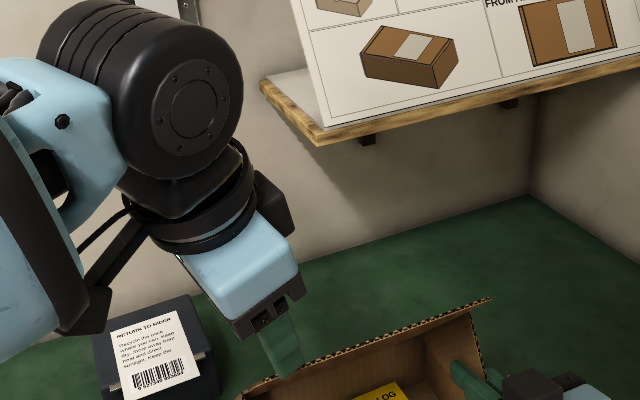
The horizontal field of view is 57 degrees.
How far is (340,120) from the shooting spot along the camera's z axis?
584 mm

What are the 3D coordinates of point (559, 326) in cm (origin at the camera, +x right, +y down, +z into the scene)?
(29.5, 15.6, 73.0)

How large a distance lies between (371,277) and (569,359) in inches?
10.95

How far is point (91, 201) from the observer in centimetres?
23.7

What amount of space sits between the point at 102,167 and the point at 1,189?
0.059 m

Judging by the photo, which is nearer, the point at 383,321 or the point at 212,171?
the point at 212,171

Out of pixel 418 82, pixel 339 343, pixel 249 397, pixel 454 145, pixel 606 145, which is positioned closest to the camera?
pixel 249 397

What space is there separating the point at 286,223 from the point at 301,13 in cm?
29.2

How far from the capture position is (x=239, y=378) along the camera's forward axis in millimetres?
700

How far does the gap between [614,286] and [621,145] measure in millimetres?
190

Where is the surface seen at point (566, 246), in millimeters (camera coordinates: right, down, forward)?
(361, 68, 870)

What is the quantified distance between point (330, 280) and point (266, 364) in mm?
174

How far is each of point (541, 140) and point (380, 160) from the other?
0.928ft

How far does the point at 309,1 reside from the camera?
1.905 ft

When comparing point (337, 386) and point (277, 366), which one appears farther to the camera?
point (337, 386)

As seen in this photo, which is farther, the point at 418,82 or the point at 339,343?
the point at 339,343

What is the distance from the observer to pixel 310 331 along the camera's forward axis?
0.759 m

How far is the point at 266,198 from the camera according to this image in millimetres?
345

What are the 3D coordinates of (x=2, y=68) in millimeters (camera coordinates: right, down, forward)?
(-124, -51, 232)

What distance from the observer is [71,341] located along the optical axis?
2.562 feet

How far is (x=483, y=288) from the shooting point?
0.804 meters

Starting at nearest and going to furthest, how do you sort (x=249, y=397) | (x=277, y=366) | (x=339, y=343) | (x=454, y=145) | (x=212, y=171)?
(x=212, y=171), (x=277, y=366), (x=249, y=397), (x=339, y=343), (x=454, y=145)

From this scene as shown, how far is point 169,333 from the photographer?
0.666m
